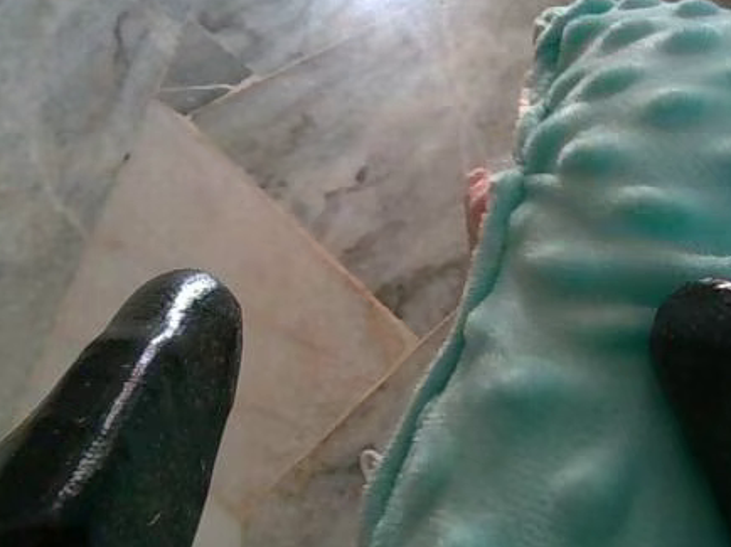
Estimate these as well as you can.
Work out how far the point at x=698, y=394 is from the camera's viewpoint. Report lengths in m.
0.087 m.
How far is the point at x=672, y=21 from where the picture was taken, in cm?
15.0 cm.
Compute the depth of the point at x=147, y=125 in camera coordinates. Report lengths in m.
0.650 m.
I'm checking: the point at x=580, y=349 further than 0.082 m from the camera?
Yep.
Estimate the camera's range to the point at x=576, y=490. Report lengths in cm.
8.8 cm.
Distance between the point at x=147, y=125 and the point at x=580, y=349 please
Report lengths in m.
0.614 m.
